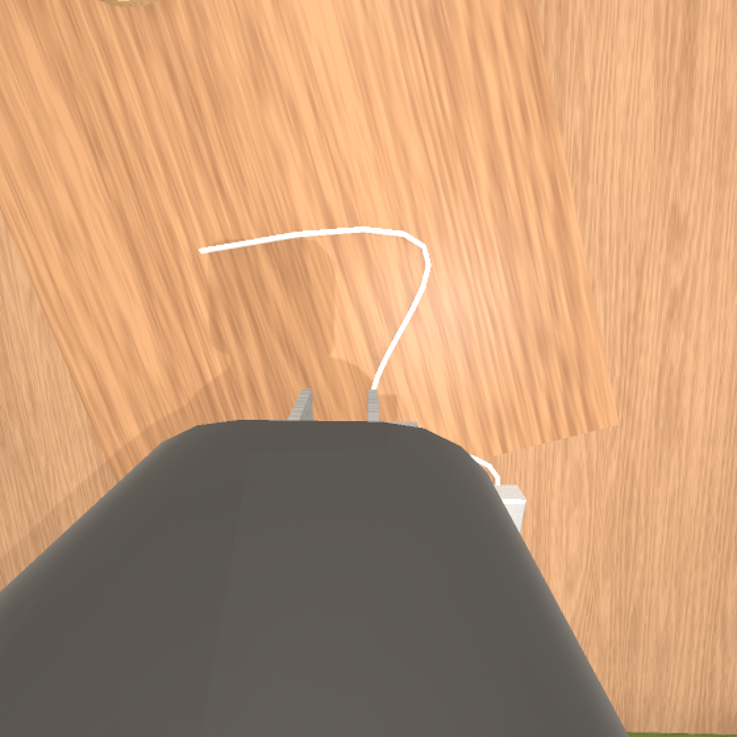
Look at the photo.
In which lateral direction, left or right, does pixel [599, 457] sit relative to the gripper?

right

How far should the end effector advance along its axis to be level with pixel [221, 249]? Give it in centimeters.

9 cm

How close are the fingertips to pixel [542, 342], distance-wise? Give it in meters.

0.13 m

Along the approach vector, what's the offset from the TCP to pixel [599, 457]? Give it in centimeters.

6 cm

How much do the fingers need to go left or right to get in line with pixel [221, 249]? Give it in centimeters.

left: 7 cm

